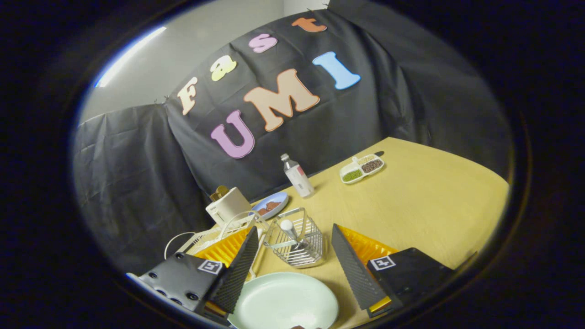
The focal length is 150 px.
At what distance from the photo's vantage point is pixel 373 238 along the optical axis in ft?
0.691

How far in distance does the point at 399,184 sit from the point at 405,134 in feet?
1.740

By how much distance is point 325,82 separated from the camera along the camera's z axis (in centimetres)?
68.4

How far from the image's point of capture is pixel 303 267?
0.216m

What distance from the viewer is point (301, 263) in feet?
0.686

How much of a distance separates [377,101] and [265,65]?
0.723 metres

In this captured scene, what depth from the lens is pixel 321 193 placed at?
514mm

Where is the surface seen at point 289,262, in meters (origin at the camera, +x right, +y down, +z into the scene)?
(-0.012, 0.180, 0.211)

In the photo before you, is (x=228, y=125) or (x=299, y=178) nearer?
(x=299, y=178)

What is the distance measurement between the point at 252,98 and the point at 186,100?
71.6cm

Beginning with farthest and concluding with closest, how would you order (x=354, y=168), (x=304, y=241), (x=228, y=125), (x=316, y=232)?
(x=228, y=125), (x=354, y=168), (x=316, y=232), (x=304, y=241)

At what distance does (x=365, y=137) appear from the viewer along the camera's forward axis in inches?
28.65

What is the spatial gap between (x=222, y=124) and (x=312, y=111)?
0.625m

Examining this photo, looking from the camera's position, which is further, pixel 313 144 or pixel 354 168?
pixel 313 144

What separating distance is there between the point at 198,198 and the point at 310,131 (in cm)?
101.8

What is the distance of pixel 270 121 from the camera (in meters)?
0.838

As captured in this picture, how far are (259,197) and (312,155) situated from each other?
20.07 inches

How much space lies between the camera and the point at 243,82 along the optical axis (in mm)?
785

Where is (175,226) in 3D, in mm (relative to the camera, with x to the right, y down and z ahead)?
(-816, 434, 685)

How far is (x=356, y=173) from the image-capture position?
470mm

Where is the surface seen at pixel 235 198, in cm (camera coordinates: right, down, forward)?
(-29.9, 15.7, 68.2)

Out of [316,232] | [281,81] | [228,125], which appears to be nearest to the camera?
[316,232]

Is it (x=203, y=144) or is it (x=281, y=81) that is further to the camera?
(x=203, y=144)
